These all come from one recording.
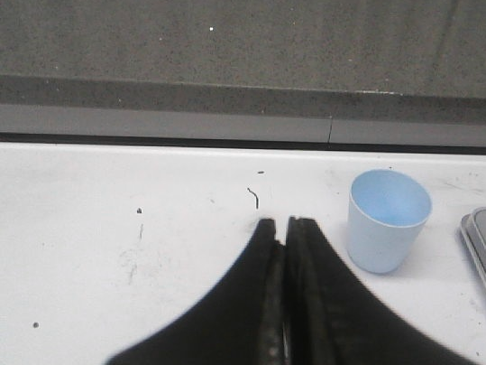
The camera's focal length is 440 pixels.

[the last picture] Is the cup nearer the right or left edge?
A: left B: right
B
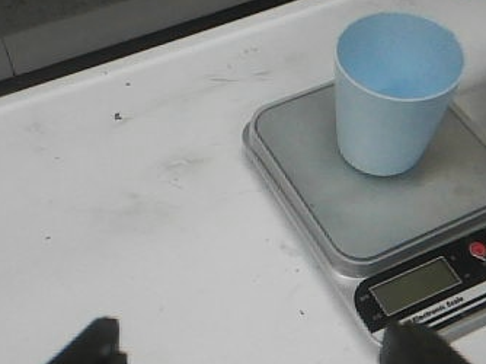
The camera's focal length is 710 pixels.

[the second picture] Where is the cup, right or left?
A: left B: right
B
